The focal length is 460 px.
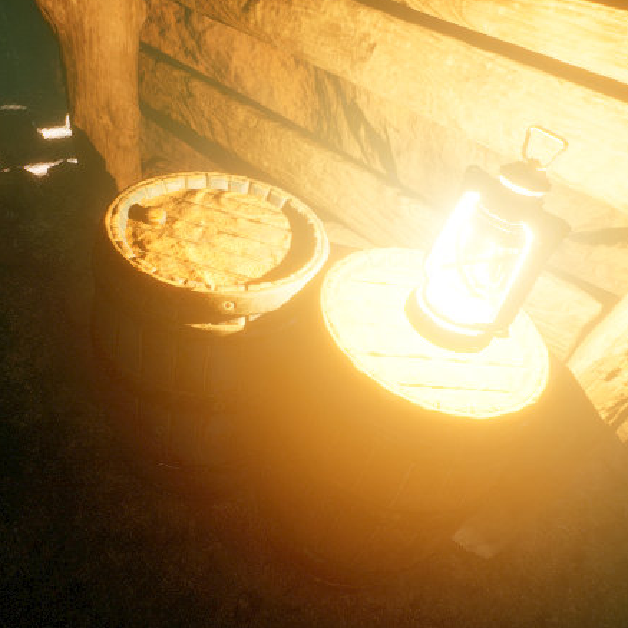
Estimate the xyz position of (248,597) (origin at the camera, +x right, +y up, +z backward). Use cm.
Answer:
(-22, -96, -160)

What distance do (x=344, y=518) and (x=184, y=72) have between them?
7.01 feet

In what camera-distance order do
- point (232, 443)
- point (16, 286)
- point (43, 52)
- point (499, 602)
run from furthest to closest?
1. point (43, 52)
2. point (16, 286)
3. point (499, 602)
4. point (232, 443)

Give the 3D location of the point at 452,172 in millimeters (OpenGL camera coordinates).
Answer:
(621, 636, -2033)

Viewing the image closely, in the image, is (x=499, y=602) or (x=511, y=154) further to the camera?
(x=499, y=602)

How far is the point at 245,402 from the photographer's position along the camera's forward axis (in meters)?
1.26

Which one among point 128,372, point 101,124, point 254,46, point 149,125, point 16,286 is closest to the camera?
point 128,372

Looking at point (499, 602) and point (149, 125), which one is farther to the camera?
point (149, 125)

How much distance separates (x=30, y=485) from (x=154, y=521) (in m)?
0.43

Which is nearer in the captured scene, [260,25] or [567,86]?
[567,86]

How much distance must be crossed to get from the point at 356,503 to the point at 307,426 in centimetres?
21

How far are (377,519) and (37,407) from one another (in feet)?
4.54

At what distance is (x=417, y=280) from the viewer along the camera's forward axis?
1310 millimetres

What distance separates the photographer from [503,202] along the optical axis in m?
0.93

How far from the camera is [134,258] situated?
1.08 metres

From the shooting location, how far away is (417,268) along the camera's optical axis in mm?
1351

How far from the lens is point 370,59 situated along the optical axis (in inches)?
62.2

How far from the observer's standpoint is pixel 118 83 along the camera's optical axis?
7.43ft

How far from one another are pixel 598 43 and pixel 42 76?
166 inches

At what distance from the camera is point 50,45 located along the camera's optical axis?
3.61m

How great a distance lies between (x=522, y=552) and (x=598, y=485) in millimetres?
616

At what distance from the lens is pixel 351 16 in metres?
1.56

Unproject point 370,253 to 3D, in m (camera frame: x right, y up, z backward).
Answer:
(0.16, 0.18, -1.30)
